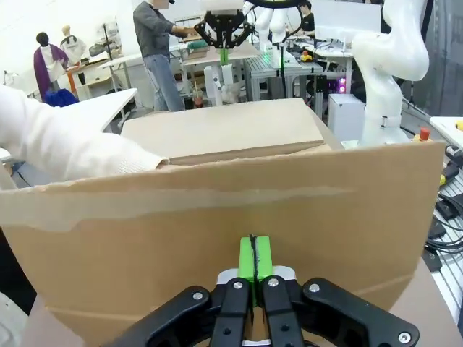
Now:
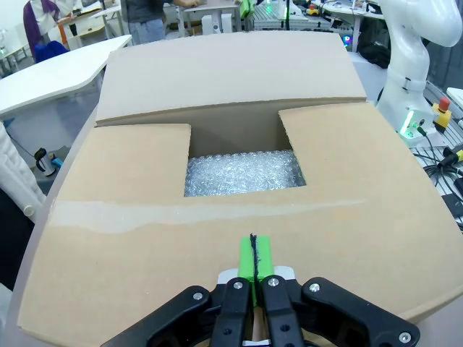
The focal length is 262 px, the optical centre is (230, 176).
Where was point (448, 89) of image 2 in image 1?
[432, 118]
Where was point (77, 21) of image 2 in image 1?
[85, 70]
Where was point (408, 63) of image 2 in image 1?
[383, 102]
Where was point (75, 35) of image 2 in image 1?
[83, 83]
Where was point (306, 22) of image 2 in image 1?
[300, 68]
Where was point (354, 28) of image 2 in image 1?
[346, 70]
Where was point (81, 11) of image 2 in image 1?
[89, 60]
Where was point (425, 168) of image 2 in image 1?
hidden
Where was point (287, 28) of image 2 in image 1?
[282, 76]
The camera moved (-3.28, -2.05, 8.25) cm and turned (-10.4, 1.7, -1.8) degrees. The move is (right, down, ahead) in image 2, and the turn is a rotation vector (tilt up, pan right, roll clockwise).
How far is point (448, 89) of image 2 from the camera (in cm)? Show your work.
Match in image 1: (432, 118)
Lens distortion: too large to triangulate
Estimated depth: about 72.8 cm
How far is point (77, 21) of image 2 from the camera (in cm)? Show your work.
Match in image 1: (85, 70)
Lens distortion: too large to triangulate
Estimated depth: about 272.7 cm
